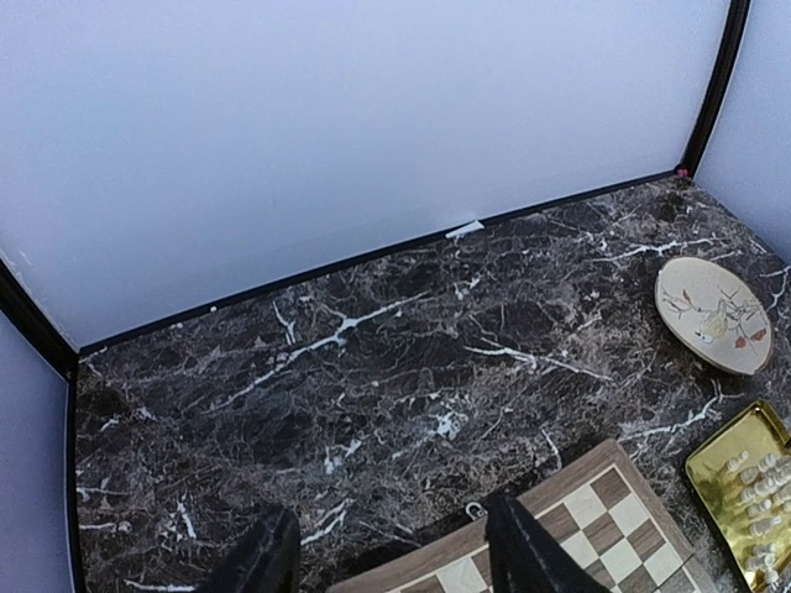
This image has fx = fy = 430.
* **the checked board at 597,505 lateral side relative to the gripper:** right
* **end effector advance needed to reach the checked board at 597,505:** 5.6 inches
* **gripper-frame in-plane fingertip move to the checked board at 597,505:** 7.0 inches right; 7.8 inches down
